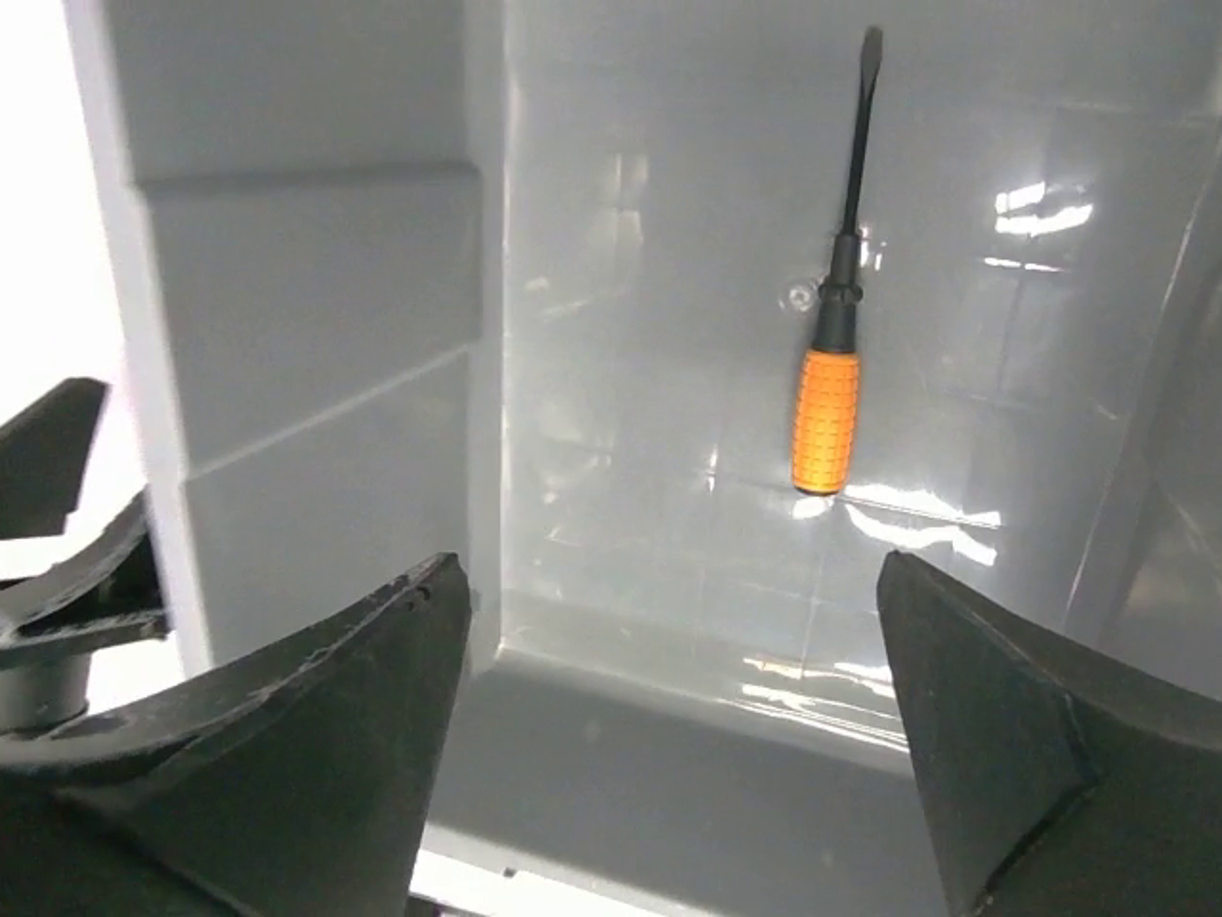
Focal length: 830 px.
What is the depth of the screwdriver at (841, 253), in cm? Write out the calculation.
Actual size ≈ 15.9 cm
Edge pixels: (817, 495), (862, 47)
Size in pixels = √((862 - 817)² + (495 - 47)²) = 450 px
Distance = focal length × actual size / size in pixels = 830 × 15.9 / 450 = 29.3 cm
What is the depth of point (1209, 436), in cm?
24.0
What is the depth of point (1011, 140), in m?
0.276
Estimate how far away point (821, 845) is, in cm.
35.0
